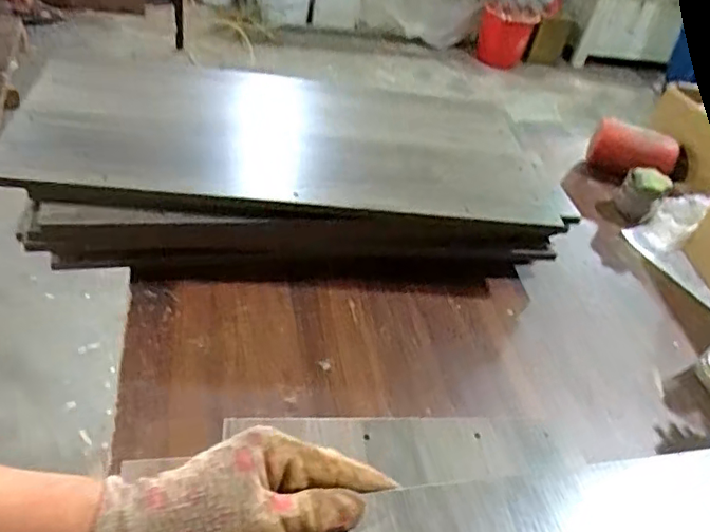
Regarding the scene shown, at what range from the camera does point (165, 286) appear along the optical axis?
2.112 feet

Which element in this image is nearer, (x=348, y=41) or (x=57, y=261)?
(x=57, y=261)

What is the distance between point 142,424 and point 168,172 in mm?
258

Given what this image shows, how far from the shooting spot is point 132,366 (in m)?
0.568

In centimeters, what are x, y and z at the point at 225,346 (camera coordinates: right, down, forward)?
(-12.7, 7.9, 60.6)

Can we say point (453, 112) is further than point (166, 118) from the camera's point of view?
Yes

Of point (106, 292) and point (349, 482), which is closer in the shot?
point (349, 482)

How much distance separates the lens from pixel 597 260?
79.5 cm

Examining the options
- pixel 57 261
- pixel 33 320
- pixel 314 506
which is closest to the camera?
pixel 314 506

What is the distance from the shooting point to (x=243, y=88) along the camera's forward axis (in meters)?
0.819

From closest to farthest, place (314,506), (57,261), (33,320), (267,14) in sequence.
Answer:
(314,506) < (57,261) < (33,320) < (267,14)

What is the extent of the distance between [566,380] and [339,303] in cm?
25.3

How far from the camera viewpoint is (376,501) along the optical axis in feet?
1.149

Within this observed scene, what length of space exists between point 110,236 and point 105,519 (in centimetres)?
36.1

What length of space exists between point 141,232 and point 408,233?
28.1cm

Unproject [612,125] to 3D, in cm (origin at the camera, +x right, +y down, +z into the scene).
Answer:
(38.5, -21.1, 92.5)

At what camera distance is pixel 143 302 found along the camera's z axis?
0.621m

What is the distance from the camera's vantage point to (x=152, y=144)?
68.2 cm

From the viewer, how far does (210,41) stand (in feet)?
8.603

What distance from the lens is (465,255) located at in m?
0.727

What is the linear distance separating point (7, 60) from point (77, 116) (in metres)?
1.896

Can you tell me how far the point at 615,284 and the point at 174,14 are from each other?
7.821ft

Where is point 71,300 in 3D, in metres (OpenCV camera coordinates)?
(-0.764, 0.092, 1.662)
